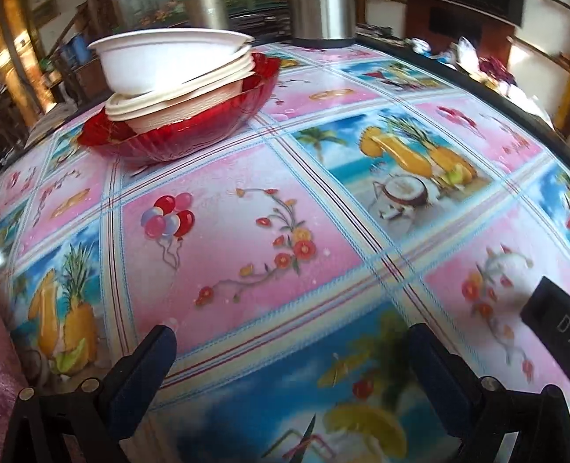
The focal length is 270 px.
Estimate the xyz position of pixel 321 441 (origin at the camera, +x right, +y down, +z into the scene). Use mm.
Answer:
(15, 86, 86)

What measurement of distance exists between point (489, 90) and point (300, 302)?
1.427ft

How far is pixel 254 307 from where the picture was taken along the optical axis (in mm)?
127

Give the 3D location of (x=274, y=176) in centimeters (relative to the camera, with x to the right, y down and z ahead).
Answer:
(-0.7, -3.8, 18.3)

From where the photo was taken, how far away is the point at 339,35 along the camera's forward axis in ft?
1.302

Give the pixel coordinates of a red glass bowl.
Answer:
(180, 134)

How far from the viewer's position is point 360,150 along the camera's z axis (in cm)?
19.5

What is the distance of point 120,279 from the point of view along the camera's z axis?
5.63 inches

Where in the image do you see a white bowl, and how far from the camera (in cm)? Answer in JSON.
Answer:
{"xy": [167, 60], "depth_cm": 15.2}

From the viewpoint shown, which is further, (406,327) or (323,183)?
(323,183)

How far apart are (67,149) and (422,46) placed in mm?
2646

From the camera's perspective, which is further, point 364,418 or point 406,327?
point 406,327

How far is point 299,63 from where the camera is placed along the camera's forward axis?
0.344 meters

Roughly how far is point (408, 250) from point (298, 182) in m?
0.083

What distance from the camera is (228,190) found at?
0.179m

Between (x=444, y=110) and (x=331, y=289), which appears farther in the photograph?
(x=444, y=110)

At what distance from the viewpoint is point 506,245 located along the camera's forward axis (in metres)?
0.131

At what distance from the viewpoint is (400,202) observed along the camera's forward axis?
0.525 ft

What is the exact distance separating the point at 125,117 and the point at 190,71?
6.3cm
